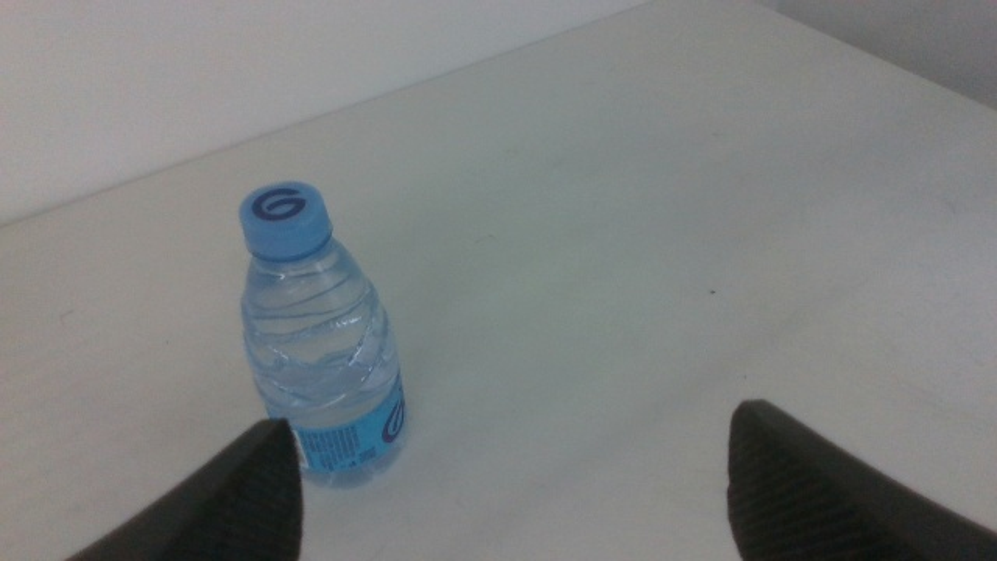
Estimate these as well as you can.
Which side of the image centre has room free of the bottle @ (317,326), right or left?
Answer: right
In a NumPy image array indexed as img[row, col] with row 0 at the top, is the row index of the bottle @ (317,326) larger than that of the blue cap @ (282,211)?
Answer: yes
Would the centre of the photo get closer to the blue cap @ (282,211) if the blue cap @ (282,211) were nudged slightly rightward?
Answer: yes
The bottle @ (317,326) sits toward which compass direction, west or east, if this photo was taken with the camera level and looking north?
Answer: west
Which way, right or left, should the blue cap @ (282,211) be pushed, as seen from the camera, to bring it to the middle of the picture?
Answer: right
